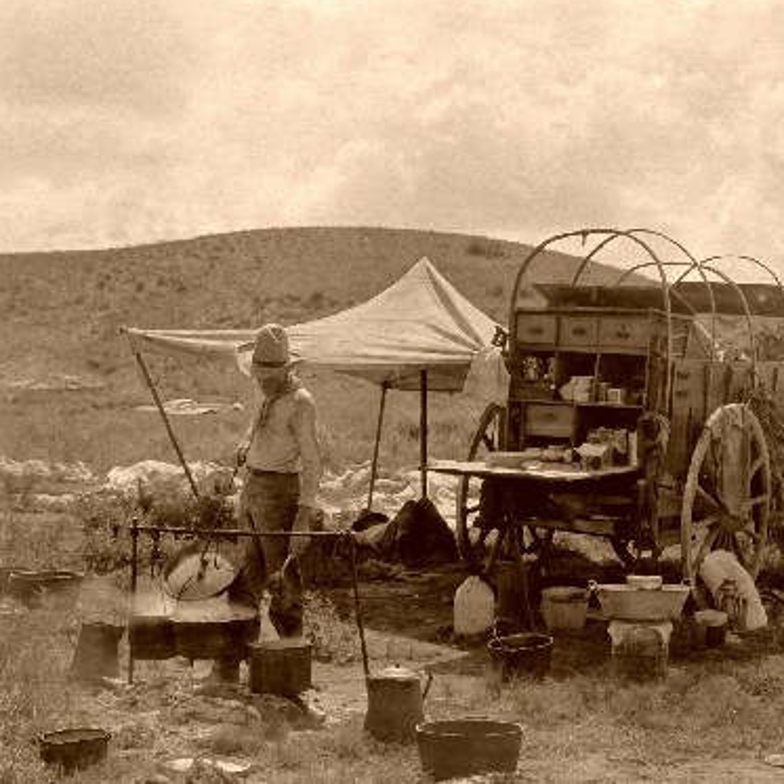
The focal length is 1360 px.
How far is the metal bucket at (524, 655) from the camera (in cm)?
789.8
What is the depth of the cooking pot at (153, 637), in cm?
682.4
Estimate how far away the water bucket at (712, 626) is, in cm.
888.3
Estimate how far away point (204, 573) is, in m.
7.008
